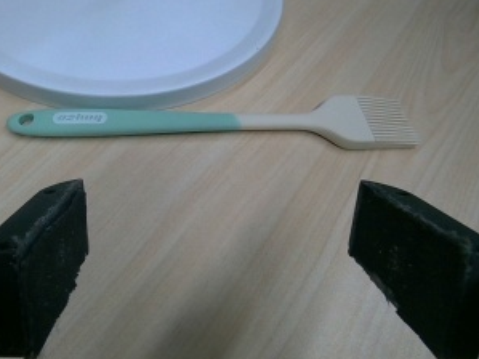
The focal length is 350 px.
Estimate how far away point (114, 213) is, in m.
0.149
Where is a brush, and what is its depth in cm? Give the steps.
Location: (210, 122)
Opposite edges: (7, 122), (409, 122)
Apparent size = 409 − 7 = 402 px
True size ≈ 20.3 cm
Distance from the camera = focal length × true size / apparent size = 350 × 20.3 / 402 = 17.7 cm
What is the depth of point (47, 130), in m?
0.159
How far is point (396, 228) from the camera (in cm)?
7.8
